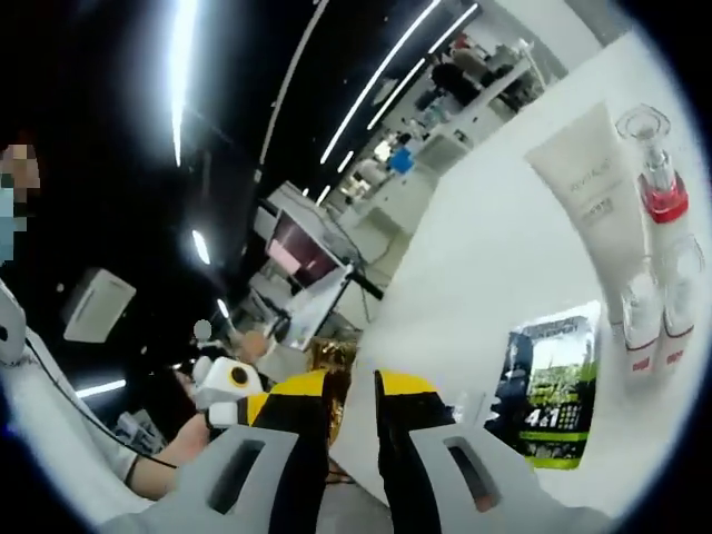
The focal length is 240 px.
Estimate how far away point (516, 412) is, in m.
0.153
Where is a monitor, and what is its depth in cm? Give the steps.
Pixel: (297, 253)
Opposite edges: (273, 230), (322, 276)
Size in pixels = sqrt((322 - 273)**2 + (276 - 230)**2) = 67 px
Real size ~ 21.4 cm
Distance = focal length * real size / size in pixels = 240 * 21.4 / 67 = 76.7 cm
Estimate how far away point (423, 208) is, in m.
2.641
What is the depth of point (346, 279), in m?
0.617
